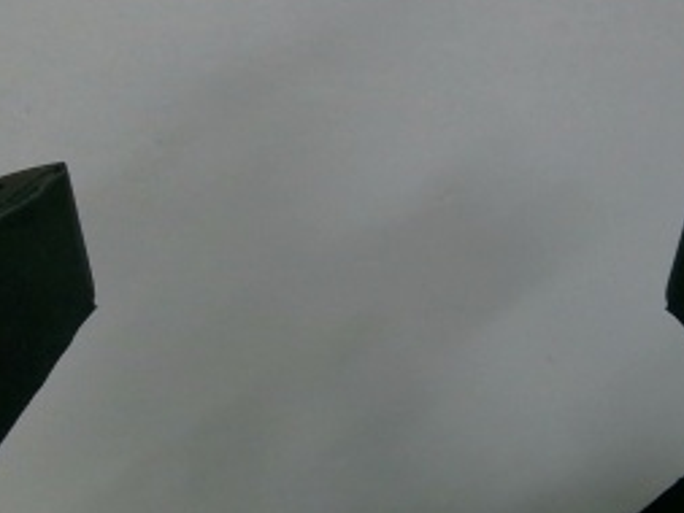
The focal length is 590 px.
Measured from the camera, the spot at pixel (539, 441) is 0.16 metres away.
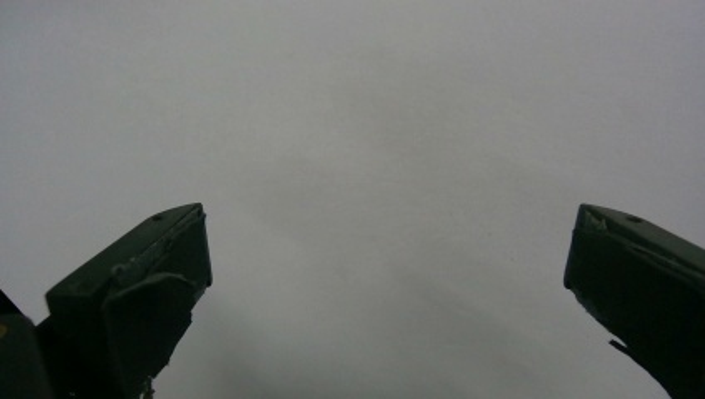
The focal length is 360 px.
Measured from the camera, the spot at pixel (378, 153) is 0.19 metres away.
